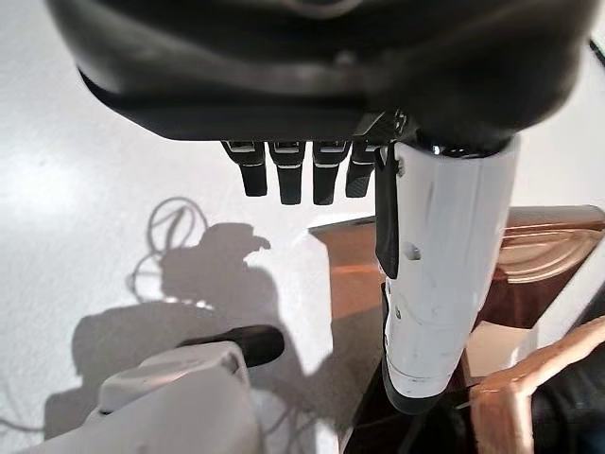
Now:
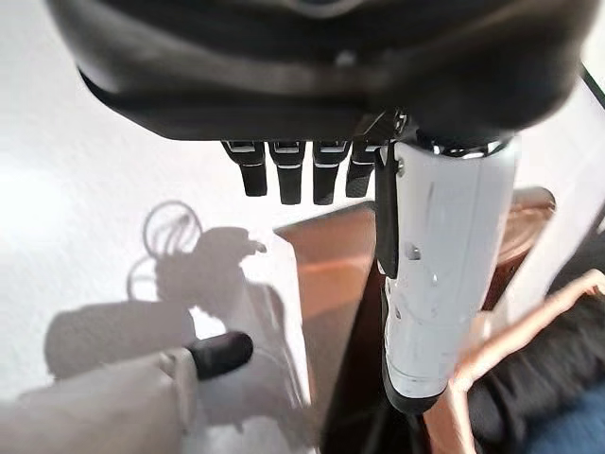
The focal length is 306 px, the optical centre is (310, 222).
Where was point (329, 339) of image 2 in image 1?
[357, 340]
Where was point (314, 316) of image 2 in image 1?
[343, 317]
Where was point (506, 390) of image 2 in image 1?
[564, 400]
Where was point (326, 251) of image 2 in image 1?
[358, 253]
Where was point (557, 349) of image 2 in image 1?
out of view
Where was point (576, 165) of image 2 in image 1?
out of view
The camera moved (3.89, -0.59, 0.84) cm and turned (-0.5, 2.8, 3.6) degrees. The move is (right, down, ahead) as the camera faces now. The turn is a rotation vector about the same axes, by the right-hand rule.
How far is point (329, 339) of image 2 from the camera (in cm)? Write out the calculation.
In image 1: (357, 340)
Lens distortion: small
Corrected for the turn = (357, 340) rotated by (0.5, -2.8, -3.6) degrees = (349, 333)
Parallax in x = 349 − 329 = 20 px
Pixels from centre = 349 − 310 = 39 px
Depth = (focal length × move right − pixels from centre × move ahead) / parallax = (306 × 3.89 − 39 × 0.84) / 20 = (1190.34 − 32.76) / 20 = 1157.58 / 20 = 57.9 cm
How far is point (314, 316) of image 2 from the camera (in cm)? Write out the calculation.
In image 1: (343, 317)
Lens distortion: small
Corrected for the turn = (343, 317) rotated by (0.5, -2.8, -3.6) degrees = (334, 312)
Parallax in x = 334 − 314 = 20 px
Pixels from centre = 334 − 310 = 24 px
Depth = (focal length × move right − pixels from centre × move ahead) / parallax = (306 × 3.89 − 24 × 0.84) / 20 = (1190.34 − 20.16) / 20 = 1170.18 / 20 = 58.5 cm
